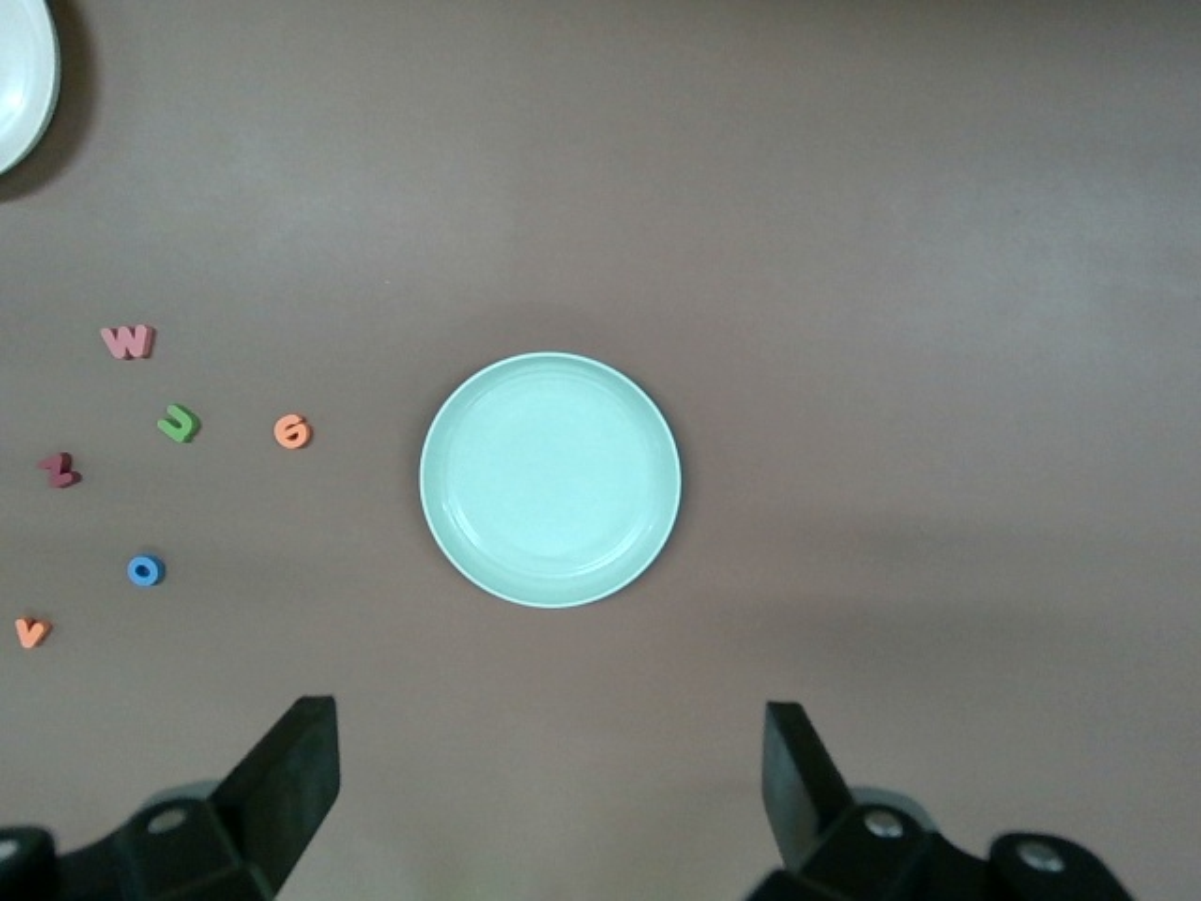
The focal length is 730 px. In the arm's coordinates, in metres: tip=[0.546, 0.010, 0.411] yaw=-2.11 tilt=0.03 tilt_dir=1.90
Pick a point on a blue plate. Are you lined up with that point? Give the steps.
Blue plate: at (548, 455)
Going straight down, the gripper lands at: (596, 457)
Gap right in the image ≈ -0.037 m
Gap up in the image ≈ 0.002 m
Image right, in the arm's axes = (cos(yaw), sin(yaw)) = (cos(-2.11), sin(-2.11)) = (-0.513, -0.858)
Image up, in the arm's axes = (-sin(yaw), cos(yaw)) = (0.858, -0.513)
Move = gap right × image right + gap up × image up = -0.037 × (-0.513, -0.858) + 0.002 × (0.858, -0.513) = (0.021, 0.031) m
Goal = tip + move = (0.546, 0.010) + (0.021, 0.031) = (0.567, 0.041) m
Length of the move = √(0.021² + 0.031²) = 0.037 m
Lined up (within 0.02 m)? 0.037 ≥ 0.02, so no
